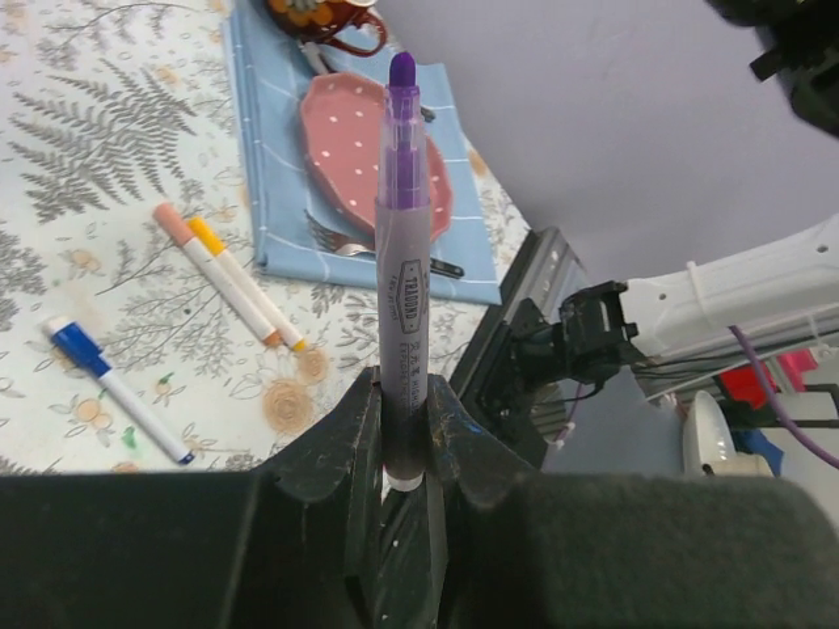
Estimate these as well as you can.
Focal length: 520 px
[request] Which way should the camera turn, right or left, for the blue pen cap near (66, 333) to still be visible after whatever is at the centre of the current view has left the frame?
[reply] left
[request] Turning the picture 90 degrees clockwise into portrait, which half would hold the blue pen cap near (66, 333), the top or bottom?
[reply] top
